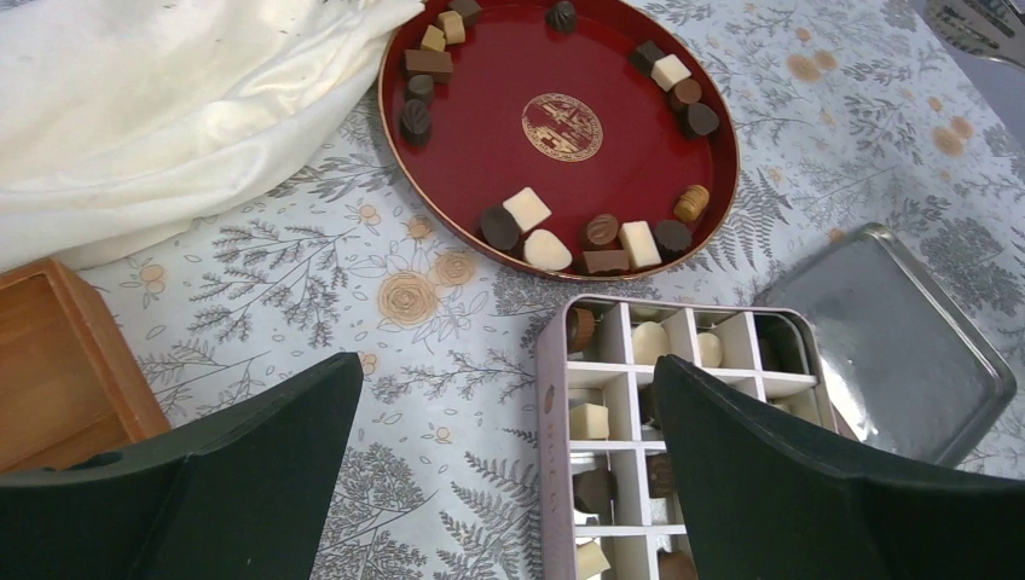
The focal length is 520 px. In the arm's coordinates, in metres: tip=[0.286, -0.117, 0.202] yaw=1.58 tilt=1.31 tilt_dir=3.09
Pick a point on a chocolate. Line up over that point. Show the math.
Chocolate: at (525, 209)
Where the gripper would land: (441, 452)
Offset right in the picture ≈ 0.047 m
Offset up in the picture ≈ 0.168 m
Picture right, in the arm's axes = (cos(yaw), sin(yaw)) = (cos(1.58), sin(1.58)) = (-0.009, 1.000)
Picture up, in the arm's axes = (-sin(yaw), cos(yaw)) = (-1.000, -0.009)
Move = offset right × picture right + offset up × picture up = 0.047 × (-0.009, 1.000) + 0.168 × (-1.000, -0.009) = (-0.168, 0.045) m
New position = tip + move = (0.286, -0.117) + (-0.168, 0.045) = (0.118, -0.072) m
Length of the move = √((-0.168)² + 0.045²) = 0.174 m
Lined up already (within 0.02 m)? 0.174 ≥ 0.02, so no
